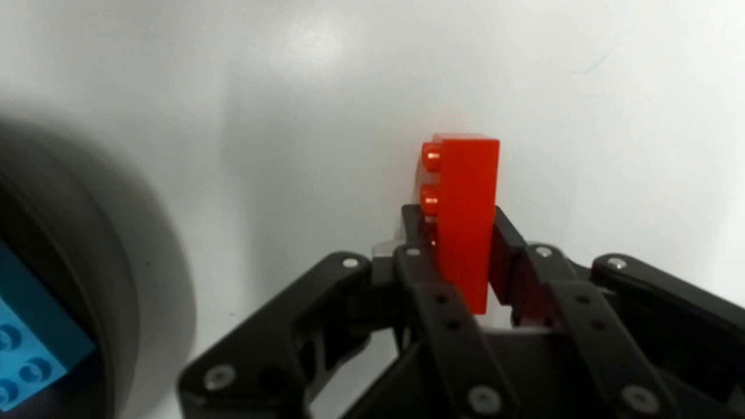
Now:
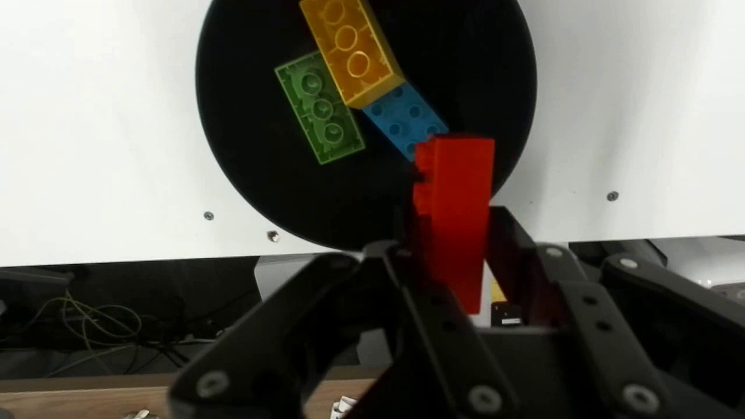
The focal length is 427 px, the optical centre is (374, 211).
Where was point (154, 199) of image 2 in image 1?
out of view
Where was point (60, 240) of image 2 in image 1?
out of view
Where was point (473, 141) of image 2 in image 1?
moved
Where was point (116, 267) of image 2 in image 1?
out of view
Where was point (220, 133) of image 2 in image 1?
out of view
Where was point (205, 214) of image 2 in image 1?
out of view
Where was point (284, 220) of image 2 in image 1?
out of view
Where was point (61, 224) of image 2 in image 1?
out of view
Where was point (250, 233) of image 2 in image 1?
out of view
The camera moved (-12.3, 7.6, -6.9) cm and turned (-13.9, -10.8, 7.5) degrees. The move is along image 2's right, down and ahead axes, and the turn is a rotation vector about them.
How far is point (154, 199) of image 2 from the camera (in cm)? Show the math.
Match in image 1: out of view, so can't triangulate
Depth ≈ 32.1 cm
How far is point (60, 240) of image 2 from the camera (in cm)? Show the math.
Match in image 1: out of view, so can't triangulate
Depth ≈ 34.3 cm
